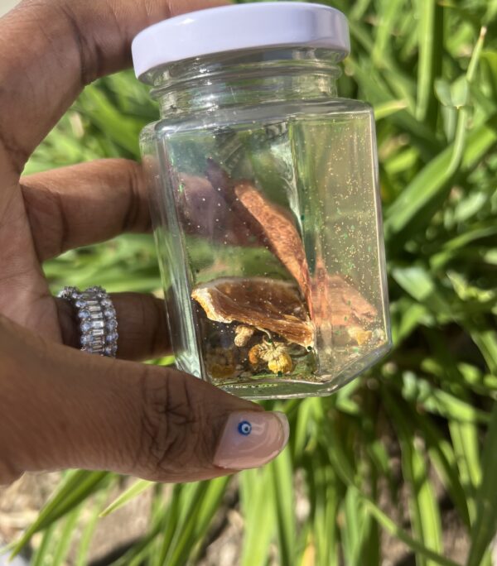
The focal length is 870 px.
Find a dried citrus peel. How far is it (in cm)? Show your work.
Position in the image: (258, 306)
Edges: (195, 288), (311, 323)
Apparent span = sqrt((311 - 195)^2 + (323 - 288)^2) = 121 px
Real span ≈ 2.4 cm
Distance from the camera = focal length * real span / apparent span = 870 * 2.4 / 121 = 17.3 cm
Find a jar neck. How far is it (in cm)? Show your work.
Position in the image: (245, 79)
Edges: (152, 89), (340, 71)
Apparent span = sqrt((340 - 152)^2 + (89 - 71)^2) = 189 px
Real span ≈ 3.7 cm
Distance from the camera = focal length * real span / apparent span = 870 * 3.7 / 189 = 17.0 cm
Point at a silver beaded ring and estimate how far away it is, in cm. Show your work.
Position in the image: (94, 319)
Edges: (75, 287), (111, 357)
Apparent span = sqrt((111 - 75)^2 + (357 - 287)^2) = 79 px
Real span ≈ 1.8 cm
Distance from the camera = focal length * real span / apparent span = 870 * 1.8 / 79 = 19.8 cm
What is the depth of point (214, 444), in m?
0.164
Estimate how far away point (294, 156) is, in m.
0.167
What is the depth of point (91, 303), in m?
0.203
